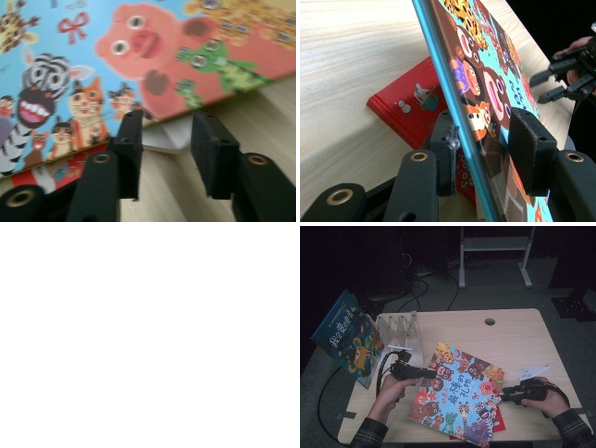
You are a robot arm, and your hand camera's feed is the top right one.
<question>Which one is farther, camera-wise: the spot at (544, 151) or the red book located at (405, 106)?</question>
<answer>The red book located at (405, 106)</answer>
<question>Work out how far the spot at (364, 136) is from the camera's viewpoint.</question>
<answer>17.7 cm</answer>
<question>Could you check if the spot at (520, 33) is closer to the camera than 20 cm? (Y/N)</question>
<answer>N</answer>
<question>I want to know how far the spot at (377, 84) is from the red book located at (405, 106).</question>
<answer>3.6 cm</answer>
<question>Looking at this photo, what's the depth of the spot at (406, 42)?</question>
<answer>25.0 cm</answer>
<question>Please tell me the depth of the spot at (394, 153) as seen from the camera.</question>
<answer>18.5 cm</answer>
